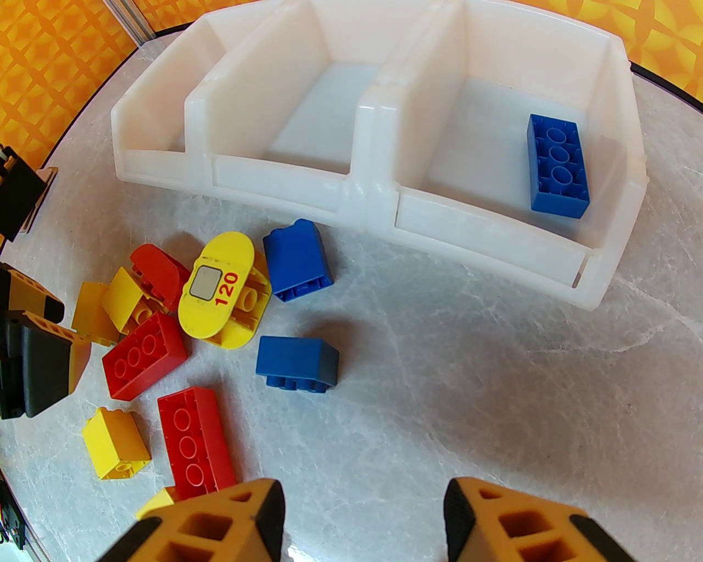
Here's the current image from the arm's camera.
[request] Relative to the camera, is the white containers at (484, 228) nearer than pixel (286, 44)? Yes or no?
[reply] yes
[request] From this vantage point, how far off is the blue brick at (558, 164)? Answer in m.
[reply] 0.174 m
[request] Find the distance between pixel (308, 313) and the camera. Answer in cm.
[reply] 20.7 cm
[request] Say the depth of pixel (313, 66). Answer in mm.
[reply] 254 mm
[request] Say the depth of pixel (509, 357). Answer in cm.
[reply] 17.4 cm
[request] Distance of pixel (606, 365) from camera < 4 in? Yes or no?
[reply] no
